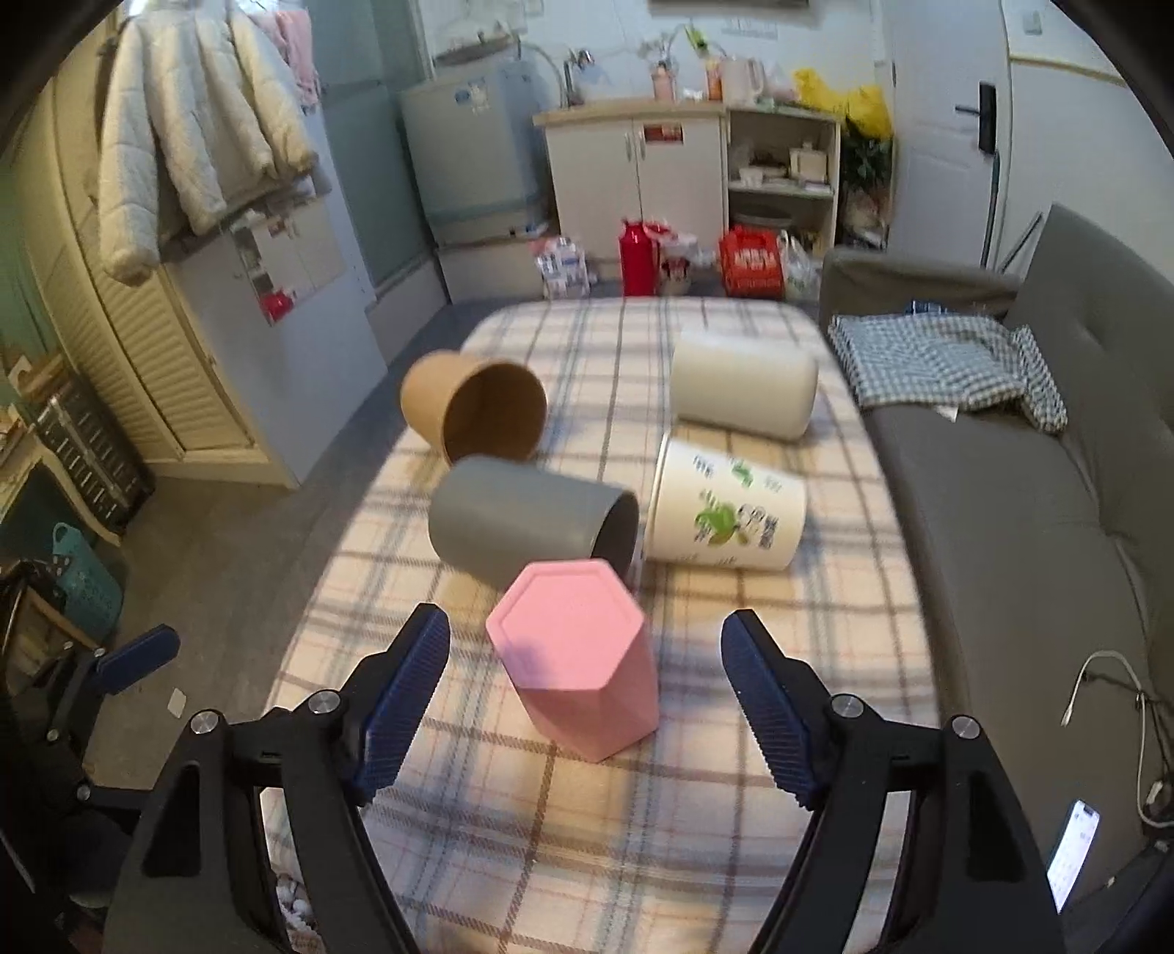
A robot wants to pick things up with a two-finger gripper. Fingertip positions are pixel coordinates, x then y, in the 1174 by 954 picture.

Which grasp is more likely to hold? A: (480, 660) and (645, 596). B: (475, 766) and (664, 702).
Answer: A

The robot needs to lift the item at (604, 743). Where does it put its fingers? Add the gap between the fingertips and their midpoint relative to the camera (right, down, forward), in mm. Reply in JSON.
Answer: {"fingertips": [[489, 691], [667, 625]], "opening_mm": 73, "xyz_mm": [-3, 63, 164]}

